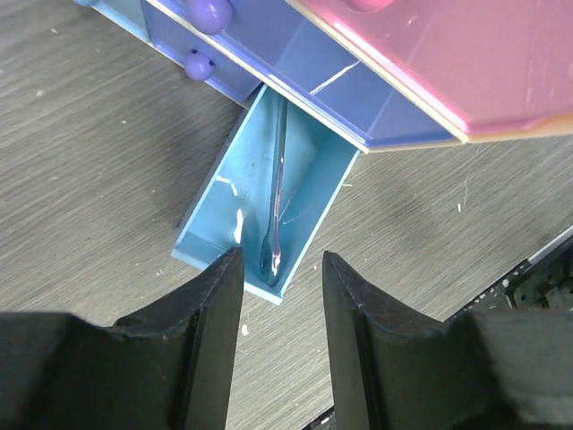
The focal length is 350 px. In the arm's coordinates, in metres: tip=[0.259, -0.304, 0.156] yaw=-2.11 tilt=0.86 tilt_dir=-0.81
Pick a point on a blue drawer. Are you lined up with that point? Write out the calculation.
Blue drawer: at (227, 214)
Where the gripper would land, going straight down: (231, 226)
Error right in the image ≈ -0.003 m
Error up in the image ≈ 0.009 m
Image right, in the arm's axes = (cos(yaw), sin(yaw)) = (cos(-2.11), sin(-2.11)) = (-0.513, -0.858)
Image up, in the arm's axes = (-sin(yaw), cos(yaw)) = (0.858, -0.513)
Move = error right × image right + error up × image up = -0.003 × (-0.513, -0.858) + 0.009 × (0.858, -0.513) = (0.009, -0.002) m
Target = tip + move = (0.259, -0.304) + (0.009, -0.002) = (0.268, -0.306) m
Length of the move = √(0.009² + (-0.002)²) = 0.009 m
Lined up (within 0.02 m)? 0.009 < 0.02, so yes
